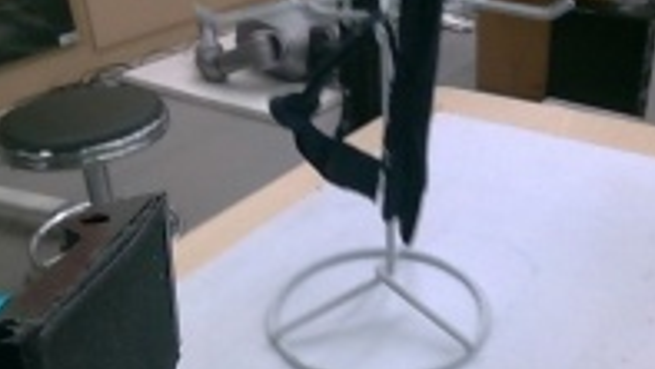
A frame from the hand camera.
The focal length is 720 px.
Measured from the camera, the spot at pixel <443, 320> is 419 mm away.
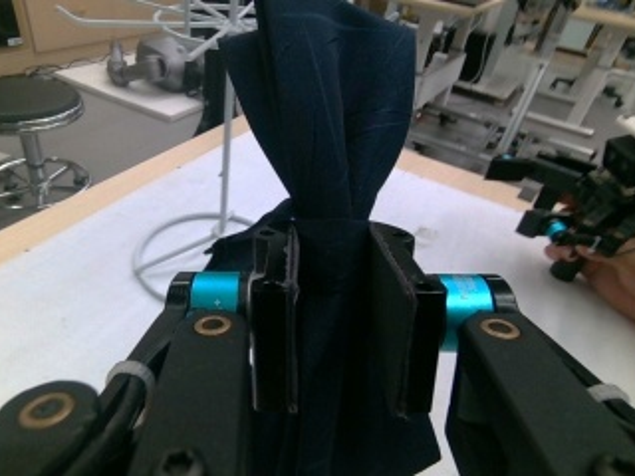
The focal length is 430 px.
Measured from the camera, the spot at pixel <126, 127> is 1989 mm away.
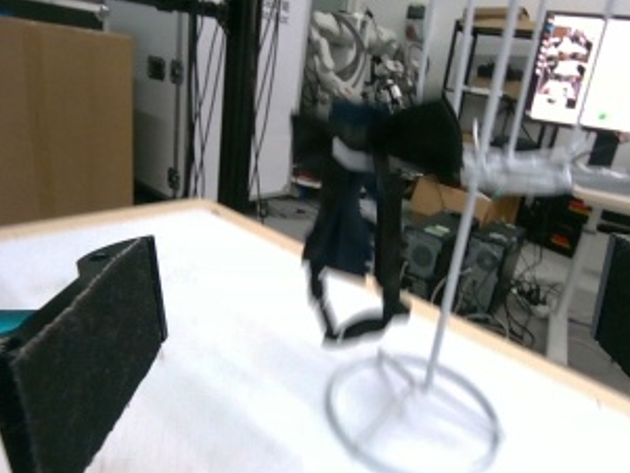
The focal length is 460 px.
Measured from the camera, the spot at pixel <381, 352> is 426 mm away.
